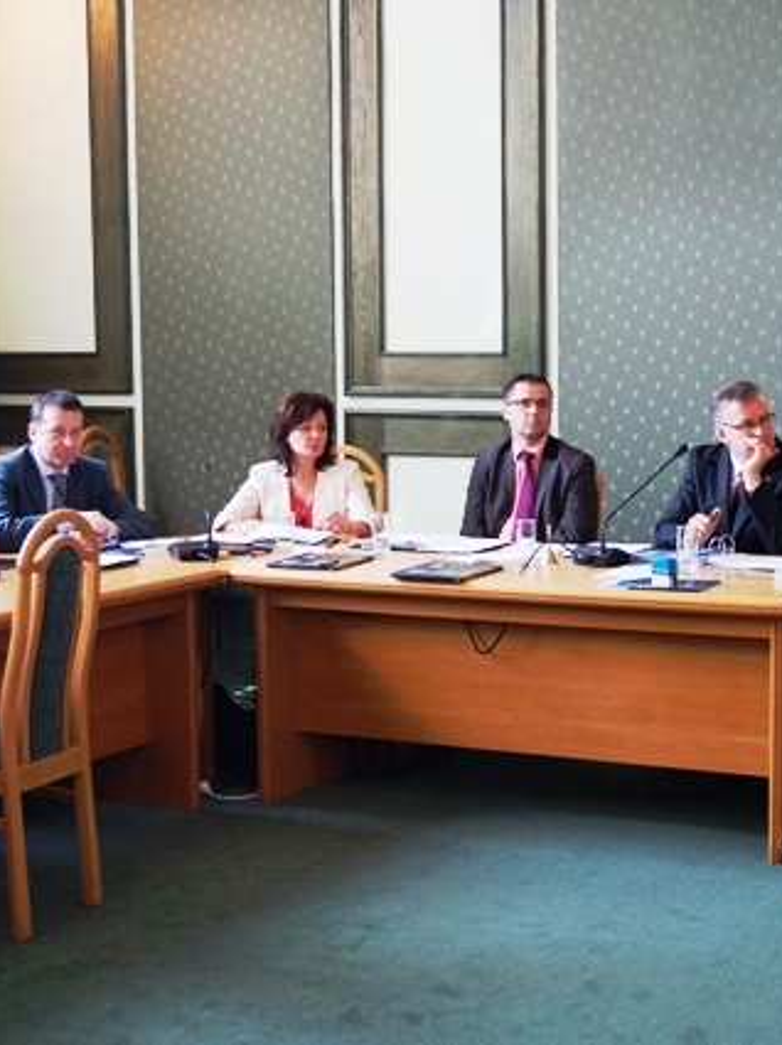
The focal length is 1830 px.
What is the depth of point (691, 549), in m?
5.790
